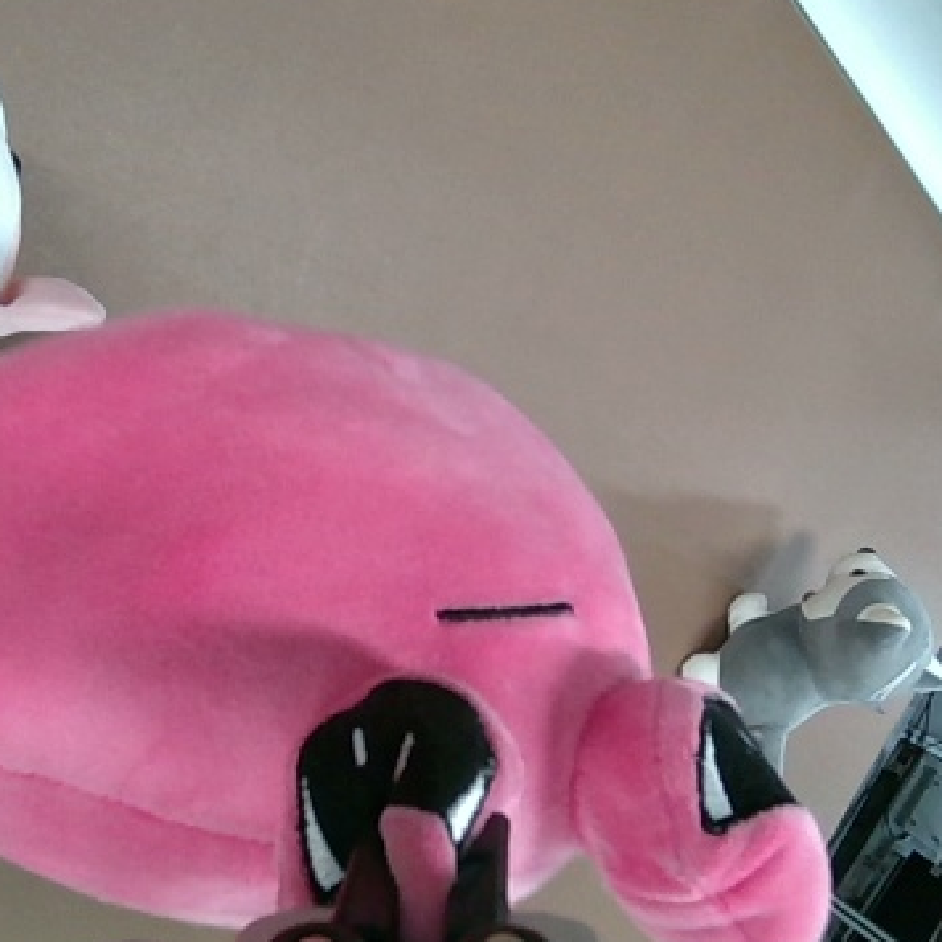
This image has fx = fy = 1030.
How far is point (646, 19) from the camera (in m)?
0.652
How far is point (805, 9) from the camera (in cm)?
72.9
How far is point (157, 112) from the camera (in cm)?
50.2
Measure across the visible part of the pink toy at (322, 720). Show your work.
Real size ≈ 12.3 cm
Edge pixels: (199, 920), (514, 411)
Size in pixels = √((514 − 199)² + (920 − 411)²) = 599 px
